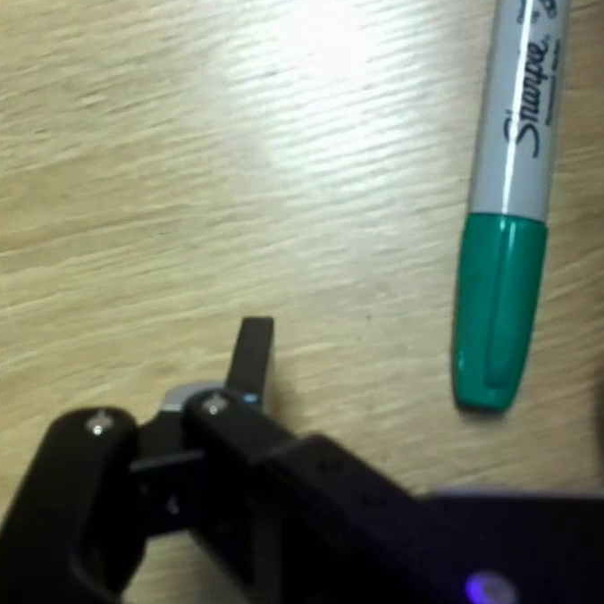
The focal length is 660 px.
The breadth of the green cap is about 0.02 meters.
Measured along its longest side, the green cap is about 0.05 meters.
